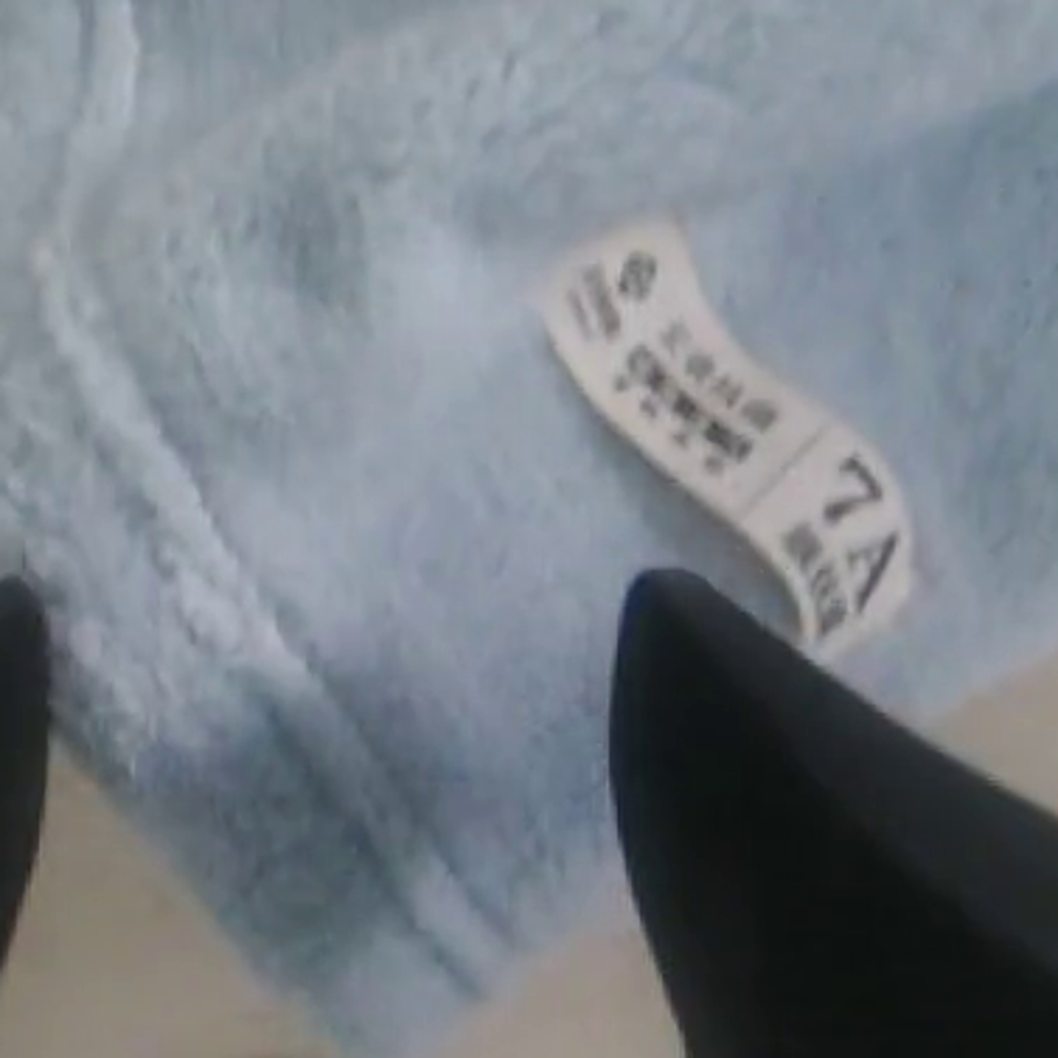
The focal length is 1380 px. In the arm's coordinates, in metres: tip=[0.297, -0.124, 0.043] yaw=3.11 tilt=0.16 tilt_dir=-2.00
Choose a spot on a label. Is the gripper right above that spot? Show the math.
Label: at (815, 498)
Where the gripper would land: (321, 556)
Error right in the picture ≈ 0.059 m
Error up in the picture ≈ 0.007 m
Picture right, in the arm's axes = (cos(yaw), sin(yaw)) = (cos(3.11), sin(3.11)) = (-1.000, 0.032)
Picture up, in the arm's axes = (-sin(yaw), cos(yaw)) = (-0.032, -1.000)
Move = error right × picture right + error up × picture up = 0.059 × (-1.000, 0.032) + 0.007 × (-0.032, -1.000) = (-0.059, -0.005) m
Goal = tip + move = (0.297, -0.124) + (-0.059, -0.005) = (0.238, -0.129) m
Length of the move = √((-0.059)² + (-0.005)²) = 0.059 m
Lined up (within 0.02 m)? 0.059 ≥ 0.02, so no
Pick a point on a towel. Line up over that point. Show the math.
Towel: at (326, 43)
Where the gripper would land: (321, 556)
Error right in the picture ≈ 0.001 m
Error up in the picture ≈ 0.059 m
Picture right, in the arm's axes = (cos(yaw), sin(yaw)) = (cos(3.11), sin(3.11)) = (-1.000, 0.032)
Picture up, in the arm's axes = (-sin(yaw), cos(yaw)) = (-0.032, -1.000)
Move = error right × picture right + error up × picture up = 0.001 × (-1.000, 0.032) + 0.059 × (-0.032, -1.000) = (-0.003, -0.059) m
Goal = tip + move = (0.297, -0.124) + (-0.003, -0.059) = (0.294, -0.183) m
Length of the move = √((-0.003)² + (-0.059)²) = 0.059 m
Already lined up (within 0.02 m)? 0.059 ≥ 0.02, so no
